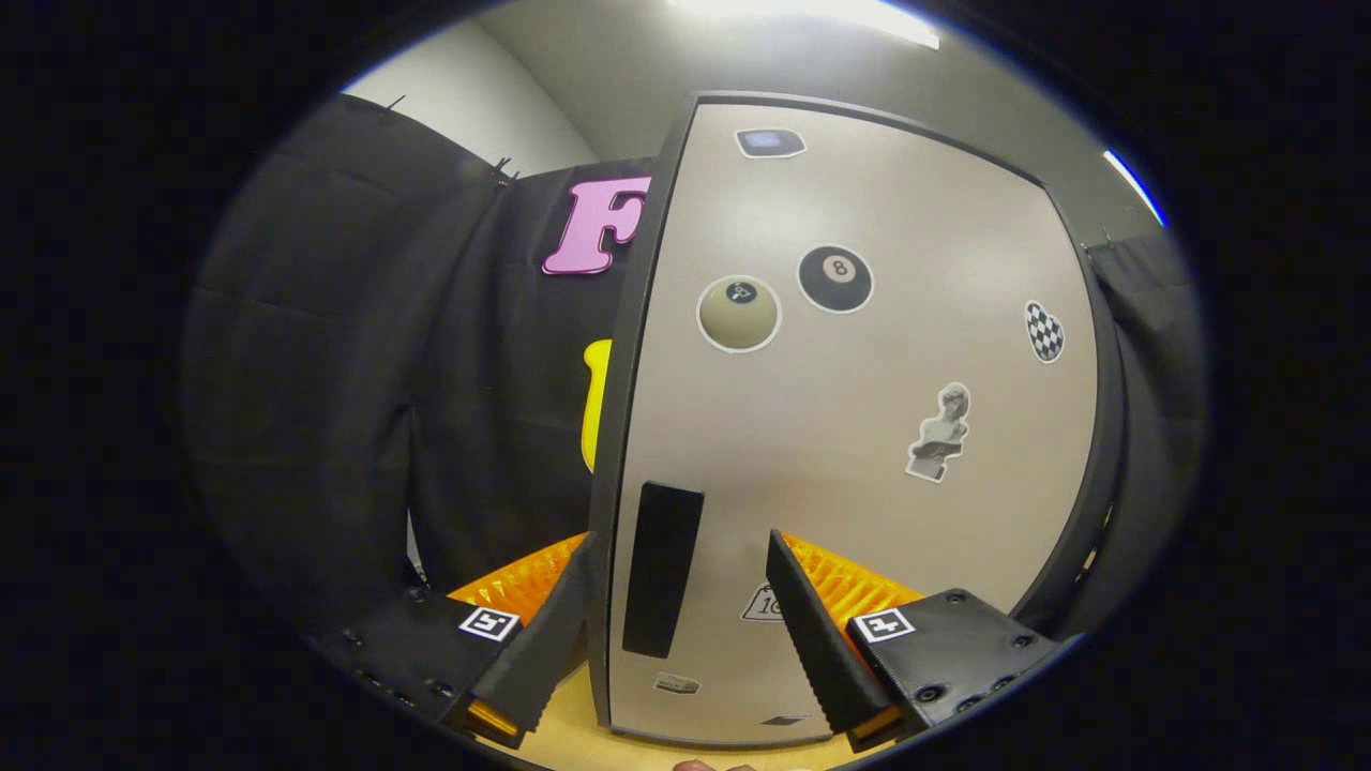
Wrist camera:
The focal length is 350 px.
Is the pale ball sticker at 739,313 slimmer than 5.9cm? Write 1 for yes and 0 for no.
1
Does the small dark badge at 769,141 need to move down or up in the image so that it reaches the bust-figure sticker at 940,432?
down
In this photo, which way must the black eight-ball sticker at 835,278 travel vertically to reach the shoe cabinet door at 857,428: up or down?
down
With respect to the bust-figure sticker at 940,432, does the pale ball sticker at 739,313 appear down or up in the frame?
up
